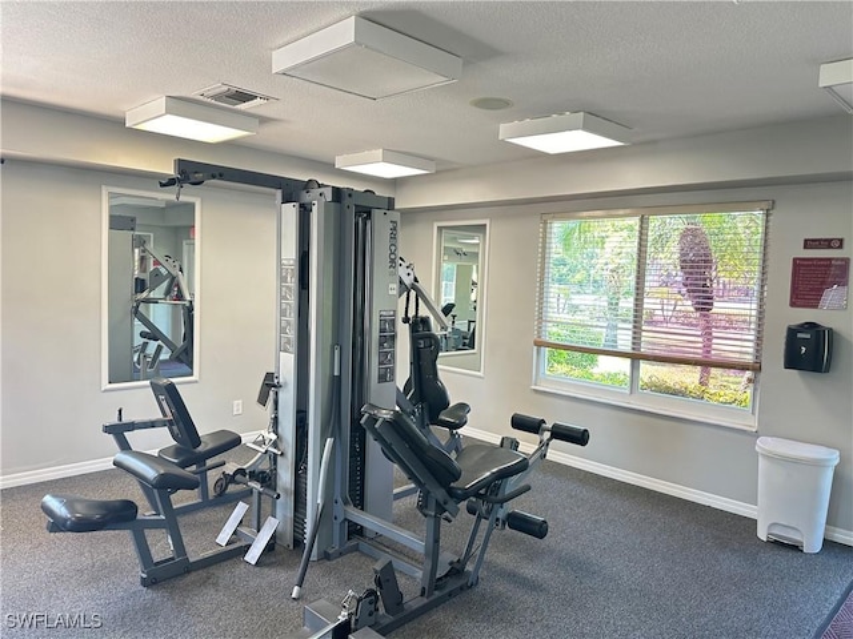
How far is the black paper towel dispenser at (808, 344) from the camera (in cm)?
351.0
